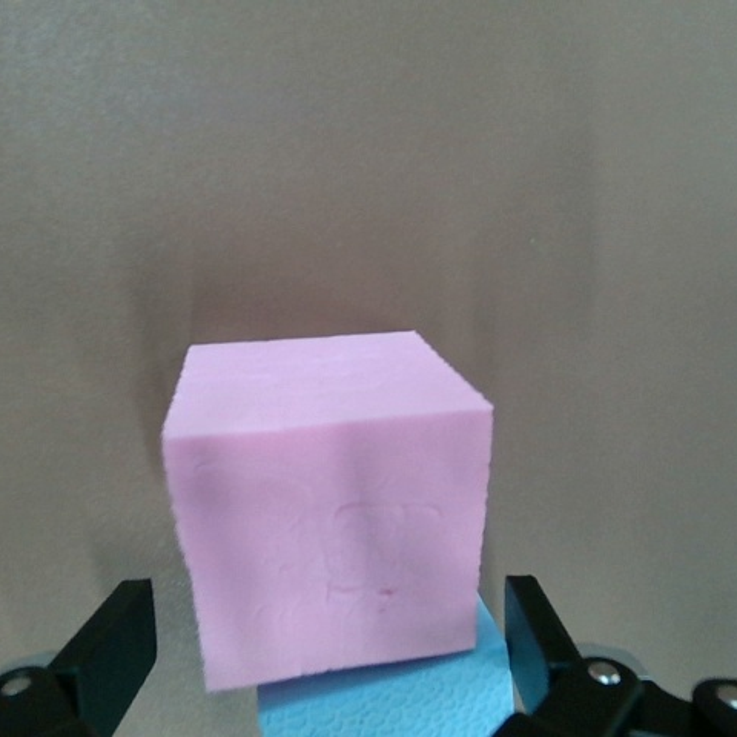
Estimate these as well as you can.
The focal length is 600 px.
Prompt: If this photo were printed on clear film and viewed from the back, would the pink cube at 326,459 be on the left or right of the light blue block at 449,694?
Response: right

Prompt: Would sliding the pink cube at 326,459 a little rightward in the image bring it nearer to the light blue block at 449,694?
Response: yes

